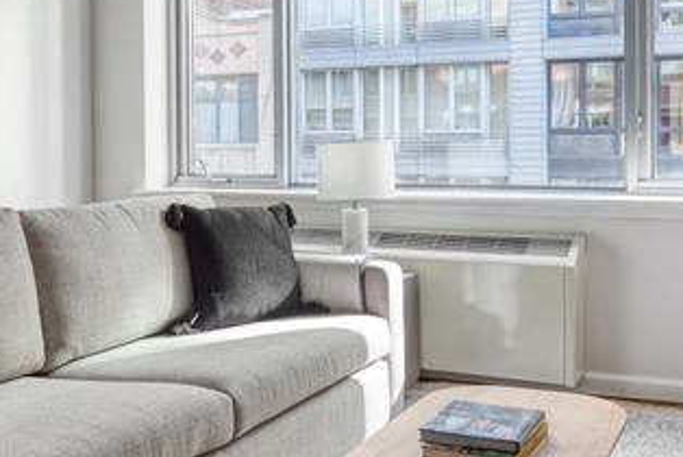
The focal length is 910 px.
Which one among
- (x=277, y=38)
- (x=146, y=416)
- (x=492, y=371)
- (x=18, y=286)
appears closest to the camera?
(x=146, y=416)

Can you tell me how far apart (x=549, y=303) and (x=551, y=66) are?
3.50 feet

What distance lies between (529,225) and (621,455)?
3.71 ft

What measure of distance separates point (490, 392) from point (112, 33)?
10.8ft

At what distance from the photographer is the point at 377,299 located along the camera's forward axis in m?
3.38

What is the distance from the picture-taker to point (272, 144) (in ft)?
15.4

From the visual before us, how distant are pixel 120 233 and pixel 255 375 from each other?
768mm

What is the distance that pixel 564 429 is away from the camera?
2127mm

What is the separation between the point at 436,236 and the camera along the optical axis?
404 cm

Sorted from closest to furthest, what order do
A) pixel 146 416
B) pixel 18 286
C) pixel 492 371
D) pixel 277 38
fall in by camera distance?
pixel 146 416, pixel 18 286, pixel 492 371, pixel 277 38

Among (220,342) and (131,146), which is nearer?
(220,342)

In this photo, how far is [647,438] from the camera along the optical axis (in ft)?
10.6

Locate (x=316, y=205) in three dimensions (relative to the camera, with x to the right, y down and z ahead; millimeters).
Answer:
(-120, -116, 4436)

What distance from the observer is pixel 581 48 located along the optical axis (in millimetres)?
3894

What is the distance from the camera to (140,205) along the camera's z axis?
320cm

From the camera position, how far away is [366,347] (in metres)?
3.11

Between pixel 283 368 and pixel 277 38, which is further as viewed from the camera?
pixel 277 38

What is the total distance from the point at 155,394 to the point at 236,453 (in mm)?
283

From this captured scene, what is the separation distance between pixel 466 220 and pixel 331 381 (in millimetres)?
1387

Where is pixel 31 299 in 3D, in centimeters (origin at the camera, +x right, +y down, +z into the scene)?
(-87, 19, 261)

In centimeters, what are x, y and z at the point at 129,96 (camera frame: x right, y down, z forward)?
(-113, -71, 487)

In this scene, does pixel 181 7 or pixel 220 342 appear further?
pixel 181 7

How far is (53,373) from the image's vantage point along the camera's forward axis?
2.63 meters
